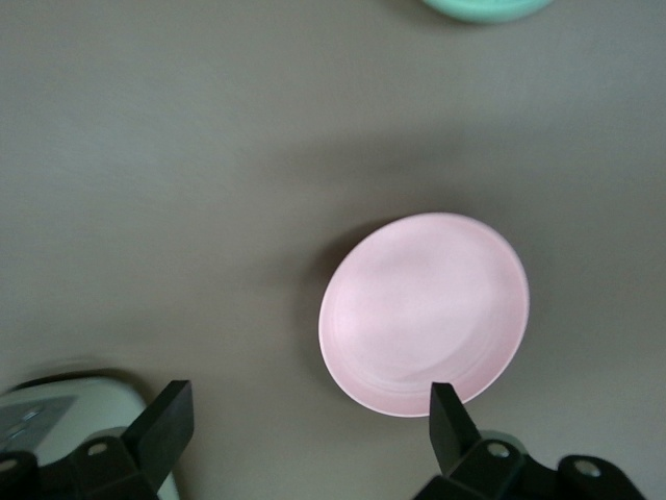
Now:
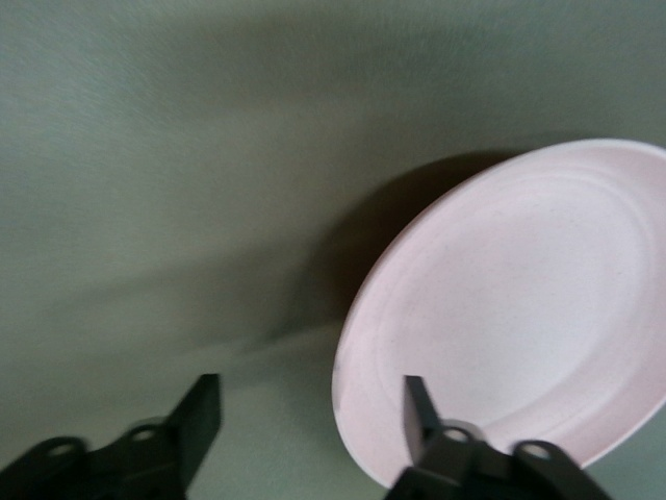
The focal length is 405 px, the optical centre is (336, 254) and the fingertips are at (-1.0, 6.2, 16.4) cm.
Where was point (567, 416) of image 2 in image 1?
[459, 371]
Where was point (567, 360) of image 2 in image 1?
[457, 337]
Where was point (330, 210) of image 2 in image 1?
[326, 238]
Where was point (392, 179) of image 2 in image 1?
[357, 225]
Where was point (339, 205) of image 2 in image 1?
[331, 236]
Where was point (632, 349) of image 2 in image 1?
[493, 333]
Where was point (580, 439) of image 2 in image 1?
[469, 384]
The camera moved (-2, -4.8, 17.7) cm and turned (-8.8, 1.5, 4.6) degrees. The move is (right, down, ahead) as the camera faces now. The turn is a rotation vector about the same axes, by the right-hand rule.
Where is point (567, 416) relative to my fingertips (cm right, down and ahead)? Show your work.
Same point in image 1: (459, 371)
Lens distortion: small
Corrected for the turn = (459, 371) rotated by (8.8, -1.5, -4.6) degrees = (450, 296)
Shift in y = 296 − 416 = -120 px
Pixels from centre = 296 − 254 = 42 px
Depth = (focal length × move down − pixels from centre × move ahead) / shift = (405 × (-4.8) − 42 × 17.7) / (-120) = (-1944 − 743.4) / (-120) = -2687.4 / (-120) = 22.4 cm
Right of the camera ≈ 13.0 cm
Down from the camera ≈ 9.0 cm
Offset = (right, down, depth) − fingertips = (13.0, 9.0, 22.4) − (-1.0, 6.2, 16.4) = (14.0, 2.8, 6.0) cm
Is that point where the fingertips would close? no
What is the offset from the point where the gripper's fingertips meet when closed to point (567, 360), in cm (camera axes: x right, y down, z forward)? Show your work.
Same point in image 1: (457, 337)
Lens distortion: small
Corrected for the turn = (457, 337) rotated by (8.8, -1.5, -4.6) degrees = (447, 264)
Shift in x = 447 − 567 = -120 px
Pixels from centre = 447 − 336 = 111 px
Depth = (focal length × move right − pixels from centre × move ahead) / shift = (405 × (-2) − 111 × 17.7) / (-120) = (-810 − 1964.7) / (-120) = -2774.7 / (-120) = 23.1 cm
Right of the camera ≈ 13.4 cm
Down from the camera ≈ 6.1 cm
Offset = (right, down, depth) − fingertips = (13.4, 6.1, 23.1) − (-1.0, 6.2, 16.4) = (14.4, -0.1, 6.7) cm
Is that point where the fingertips would close? no
